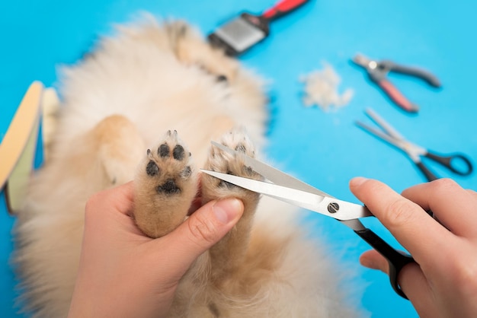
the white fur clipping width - 4.2 cm
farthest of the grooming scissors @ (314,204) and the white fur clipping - the white fur clipping
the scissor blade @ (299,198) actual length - 10.7 cm
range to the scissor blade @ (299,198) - 33.8 cm
